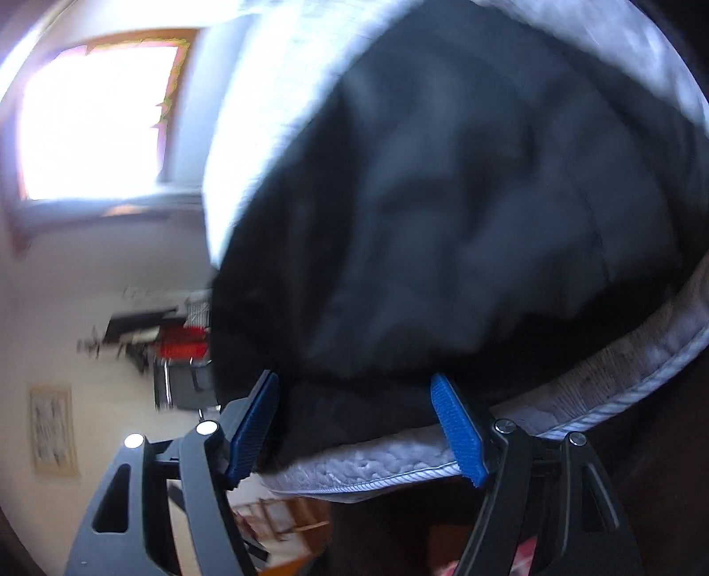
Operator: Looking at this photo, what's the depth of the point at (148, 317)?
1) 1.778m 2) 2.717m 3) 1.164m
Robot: 1)
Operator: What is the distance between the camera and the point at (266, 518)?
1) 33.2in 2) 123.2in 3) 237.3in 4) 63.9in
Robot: 4)
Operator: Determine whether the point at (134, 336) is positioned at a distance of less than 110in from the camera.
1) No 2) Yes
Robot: 2)
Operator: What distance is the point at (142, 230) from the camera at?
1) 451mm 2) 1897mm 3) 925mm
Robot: 2)
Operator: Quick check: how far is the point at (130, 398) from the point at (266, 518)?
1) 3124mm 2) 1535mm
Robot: 2)
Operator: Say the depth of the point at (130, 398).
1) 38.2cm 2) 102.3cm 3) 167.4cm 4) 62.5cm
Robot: 3)
